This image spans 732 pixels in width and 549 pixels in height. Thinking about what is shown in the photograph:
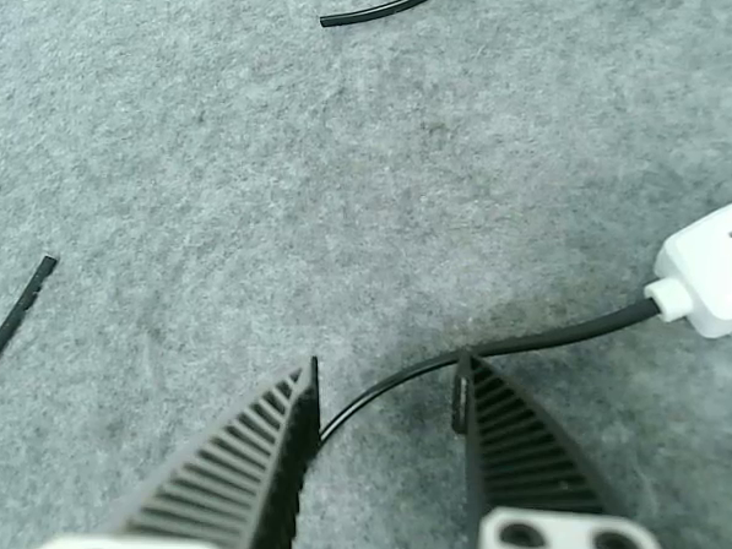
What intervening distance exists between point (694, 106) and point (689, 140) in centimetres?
1.4

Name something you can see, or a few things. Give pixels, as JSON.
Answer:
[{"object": "black cable", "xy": [560, 332]}]

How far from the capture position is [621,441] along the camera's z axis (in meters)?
0.149

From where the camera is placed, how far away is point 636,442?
14.8cm

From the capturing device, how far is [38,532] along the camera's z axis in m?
0.184

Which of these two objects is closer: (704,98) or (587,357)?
(587,357)

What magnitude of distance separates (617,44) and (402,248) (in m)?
0.112

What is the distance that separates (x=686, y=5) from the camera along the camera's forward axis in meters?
0.205

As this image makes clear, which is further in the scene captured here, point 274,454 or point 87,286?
point 87,286

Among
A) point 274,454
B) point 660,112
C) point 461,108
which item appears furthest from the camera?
point 461,108

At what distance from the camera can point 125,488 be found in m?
0.183

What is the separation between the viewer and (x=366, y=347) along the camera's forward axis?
0.181 meters

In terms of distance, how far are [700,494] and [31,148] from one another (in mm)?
304

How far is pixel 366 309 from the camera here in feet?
0.612

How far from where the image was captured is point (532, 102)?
8.05 inches

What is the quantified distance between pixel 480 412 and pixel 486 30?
176 millimetres

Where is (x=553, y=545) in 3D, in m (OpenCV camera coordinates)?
(0.024, 0.035, 0.071)

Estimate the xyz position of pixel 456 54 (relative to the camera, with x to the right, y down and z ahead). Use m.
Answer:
(0.037, -0.089, 0.224)
